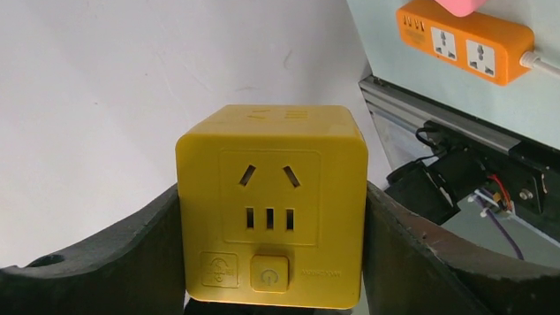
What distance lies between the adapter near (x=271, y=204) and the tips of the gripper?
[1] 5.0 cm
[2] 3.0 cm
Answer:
[2]
